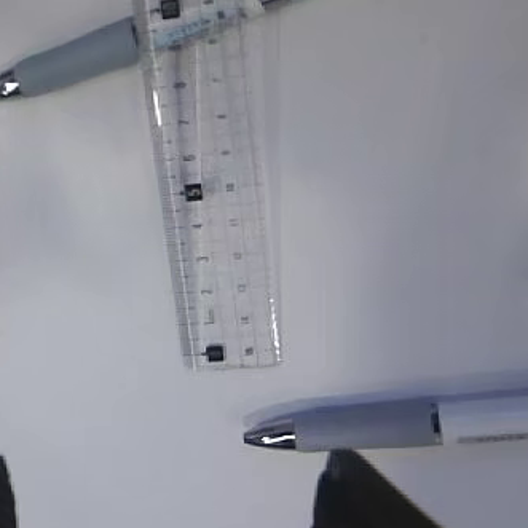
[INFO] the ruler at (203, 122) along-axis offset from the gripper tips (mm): 126
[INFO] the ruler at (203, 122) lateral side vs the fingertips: right
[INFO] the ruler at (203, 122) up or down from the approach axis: up
